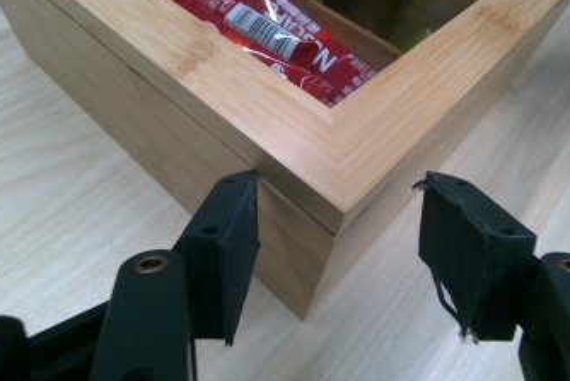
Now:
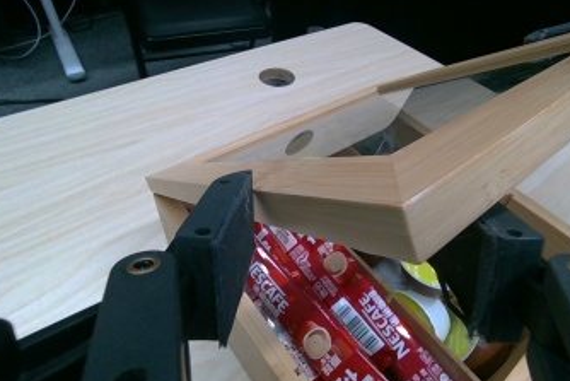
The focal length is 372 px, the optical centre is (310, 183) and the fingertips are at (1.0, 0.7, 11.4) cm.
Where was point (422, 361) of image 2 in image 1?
[354, 67]
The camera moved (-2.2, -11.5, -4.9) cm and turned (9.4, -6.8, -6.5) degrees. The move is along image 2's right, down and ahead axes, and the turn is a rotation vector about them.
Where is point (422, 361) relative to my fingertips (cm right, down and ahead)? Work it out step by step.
Same point in image 1: (354, 67)
Lens distortion: small
Without the rotation = (354, 67) rotated by (-9.4, 6.8, 6.5) degrees = (407, 137)
Disparity in y = 137 - 361 = -224 px
Pixels from centre = 137 - 183 = -46 px
Depth = (focal length × move down - pixels from centre × move ahead) / disparity = (372 × (-11.5) - (-46) × (-4.9)) / (-224) = (-4278 - 225.4) / (-224) = -4503.4 / (-224) = 20.1 cm
Right of the camera = (x - centre x) × depth / focal length = (422 - 310) × 20.1 / 372 = 6.1 cm
Down from the camera = (y - centre y) × depth / focal length = (361 - 183) × 20.1 / 372 = 9.6 cm
Offset = (right, down, depth) - fingertips = (6.1, 9.6, 20.1) - (1.0, 0.7, 11.4) = (5.1, 8.9, 8.7) cm
Between the fingers? no
